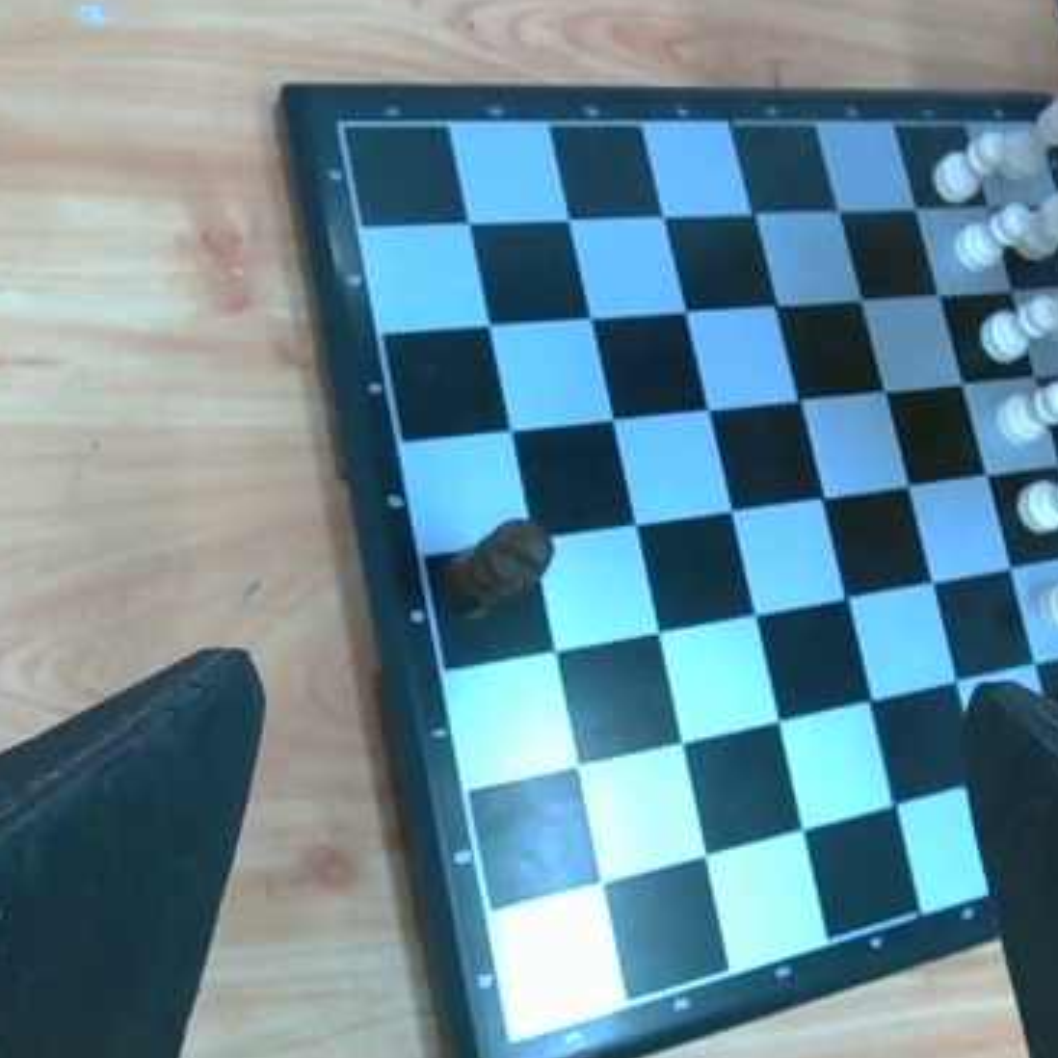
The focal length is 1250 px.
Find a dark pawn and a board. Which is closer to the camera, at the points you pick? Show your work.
Dark pawn: at (501, 568), depth ≈ 29.6 cm
Board: at (654, 307), depth ≈ 37.7 cm
Compare the depths: 29.6 < 37.7
Closer: dark pawn
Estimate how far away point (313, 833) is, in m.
0.325
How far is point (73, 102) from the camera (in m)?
0.343
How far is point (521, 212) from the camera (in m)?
0.368
